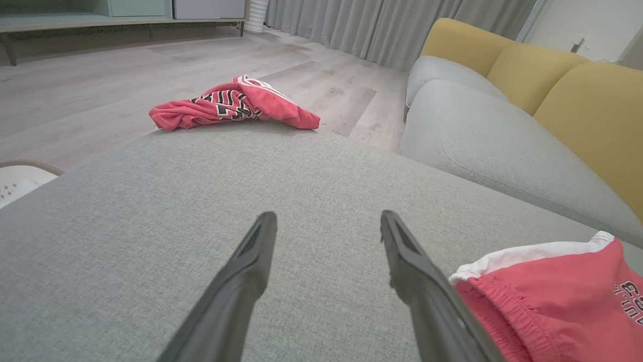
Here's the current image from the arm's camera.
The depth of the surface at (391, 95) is 2.306 m.
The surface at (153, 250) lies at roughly 0.208 m from the camera.
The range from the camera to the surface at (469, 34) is 2.349 m.
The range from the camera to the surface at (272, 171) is 0.320 m.
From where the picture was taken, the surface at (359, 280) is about 0.219 m away.
